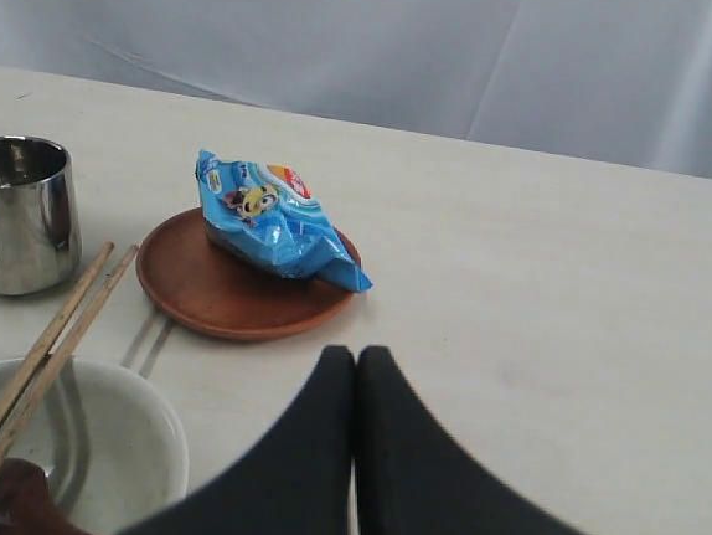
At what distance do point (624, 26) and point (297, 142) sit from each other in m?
0.495

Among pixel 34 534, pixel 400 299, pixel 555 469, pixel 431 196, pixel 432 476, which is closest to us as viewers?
pixel 432 476

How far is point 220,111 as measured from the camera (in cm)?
66.6

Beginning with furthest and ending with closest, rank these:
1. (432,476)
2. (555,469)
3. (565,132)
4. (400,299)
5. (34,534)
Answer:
(565,132)
(400,299)
(555,469)
(34,534)
(432,476)

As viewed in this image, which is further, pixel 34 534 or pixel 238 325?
pixel 238 325

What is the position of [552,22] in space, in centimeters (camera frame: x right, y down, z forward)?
(26.7, -33.3, 83.1)

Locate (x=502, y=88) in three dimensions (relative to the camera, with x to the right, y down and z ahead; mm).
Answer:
(215, -261, 891)

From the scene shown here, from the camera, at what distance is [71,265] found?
39.8 cm

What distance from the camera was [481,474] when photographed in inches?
2.96

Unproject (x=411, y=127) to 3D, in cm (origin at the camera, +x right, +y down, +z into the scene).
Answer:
(8.8, -22.3, 96.5)

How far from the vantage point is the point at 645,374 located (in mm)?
416

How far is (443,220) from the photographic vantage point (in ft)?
1.786

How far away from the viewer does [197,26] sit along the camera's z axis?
95.0 cm

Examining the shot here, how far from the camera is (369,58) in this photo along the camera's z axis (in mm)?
932

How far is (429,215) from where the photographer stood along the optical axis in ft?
1.802

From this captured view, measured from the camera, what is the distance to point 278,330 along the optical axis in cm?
38.0

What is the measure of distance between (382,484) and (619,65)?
90.3 cm

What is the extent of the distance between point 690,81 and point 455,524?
937 millimetres

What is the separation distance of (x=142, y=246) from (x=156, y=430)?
183mm

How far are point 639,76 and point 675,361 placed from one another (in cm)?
55.4

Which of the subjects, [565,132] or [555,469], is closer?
[555,469]

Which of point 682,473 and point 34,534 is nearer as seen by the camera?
point 34,534

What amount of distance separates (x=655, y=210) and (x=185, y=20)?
28.89 inches
